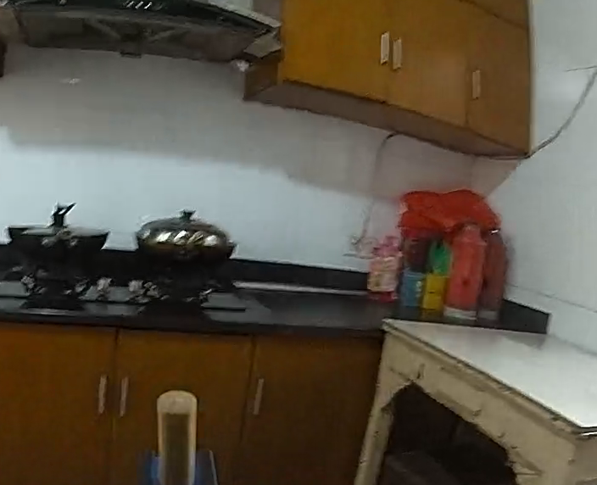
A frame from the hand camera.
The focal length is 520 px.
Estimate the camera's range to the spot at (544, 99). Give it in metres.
1.948 m

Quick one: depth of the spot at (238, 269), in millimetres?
1950 mm

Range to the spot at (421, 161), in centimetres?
224.2 cm

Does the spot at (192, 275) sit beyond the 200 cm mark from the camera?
no

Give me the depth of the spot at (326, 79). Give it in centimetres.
163.2 cm

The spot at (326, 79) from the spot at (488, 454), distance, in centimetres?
126.8 cm

